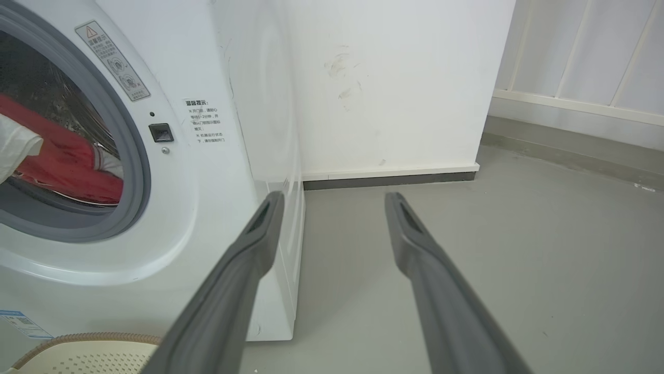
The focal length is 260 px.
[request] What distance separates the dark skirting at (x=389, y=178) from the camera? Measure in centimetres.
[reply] Roughly 99.5 cm.
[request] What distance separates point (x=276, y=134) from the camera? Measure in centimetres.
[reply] Roughly 47.9 cm.
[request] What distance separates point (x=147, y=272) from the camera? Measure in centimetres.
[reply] Roughly 40.4 cm.
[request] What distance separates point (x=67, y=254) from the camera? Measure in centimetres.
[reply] Roughly 40.4 cm.
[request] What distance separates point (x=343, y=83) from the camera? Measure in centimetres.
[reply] Roughly 82.3 cm.
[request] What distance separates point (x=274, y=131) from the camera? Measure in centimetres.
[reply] Roughly 46.1 cm.
